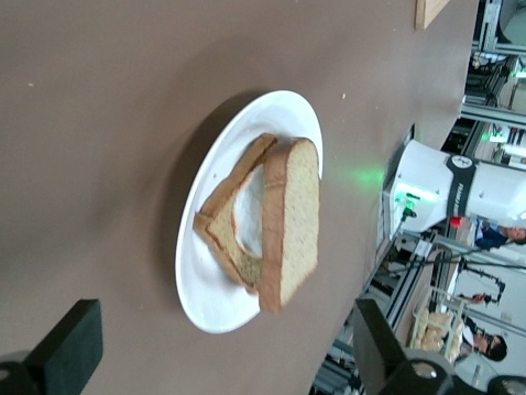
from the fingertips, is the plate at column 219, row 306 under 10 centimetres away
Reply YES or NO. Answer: NO.
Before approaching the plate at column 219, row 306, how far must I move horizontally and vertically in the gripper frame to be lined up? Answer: Left by 2.2 centimetres, down by 10.0 centimetres.
